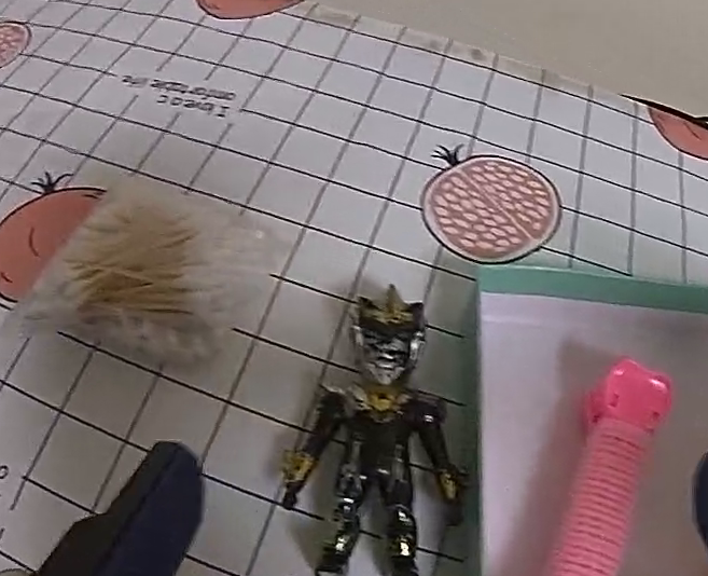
(1) Point to a mint tray. (Use absent if it's out of view.)
Solution: x=475, y=501
